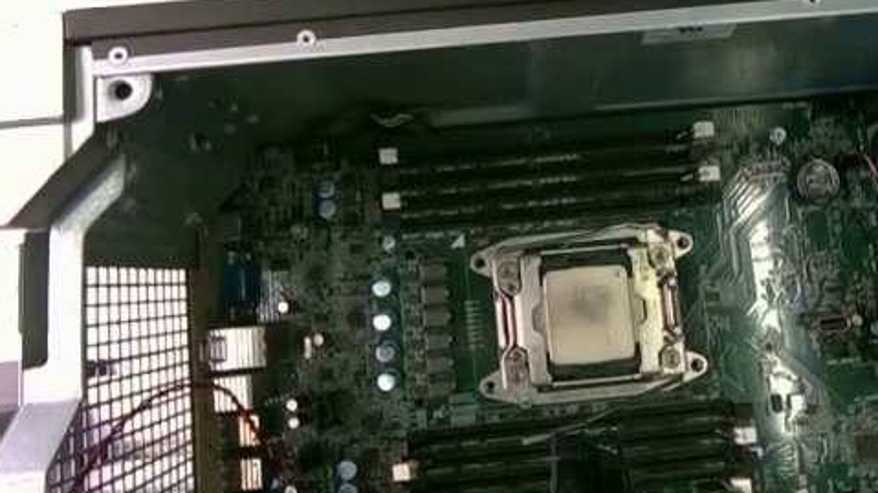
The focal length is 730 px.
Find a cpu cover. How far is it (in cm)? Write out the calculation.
Pixel: (666, 312)
Edges: (577, 231), (595, 400)
Apparent size = sqrt((595 - 577)^2 + (400 - 231)^2) = 170 px
Actual size: about 7.7 cm
Distance from the camera = focal length * actual size / apparent size = 730 * 7.7 / 170 = 33.1 cm
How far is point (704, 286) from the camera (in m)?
0.337
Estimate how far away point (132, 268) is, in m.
0.254
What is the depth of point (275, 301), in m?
0.329
